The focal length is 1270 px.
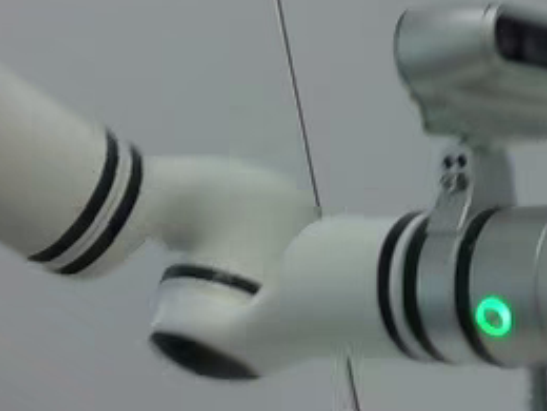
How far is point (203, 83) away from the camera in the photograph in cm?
83.9

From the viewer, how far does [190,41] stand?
2.751 ft

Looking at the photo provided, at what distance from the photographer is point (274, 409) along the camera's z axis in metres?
0.85

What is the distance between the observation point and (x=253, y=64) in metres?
0.84

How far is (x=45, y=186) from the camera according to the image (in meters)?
0.48

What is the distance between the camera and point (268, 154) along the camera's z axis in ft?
2.77

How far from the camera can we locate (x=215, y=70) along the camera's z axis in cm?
84.0

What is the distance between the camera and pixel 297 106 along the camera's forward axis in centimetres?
84.5

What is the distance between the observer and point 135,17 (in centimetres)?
83.6
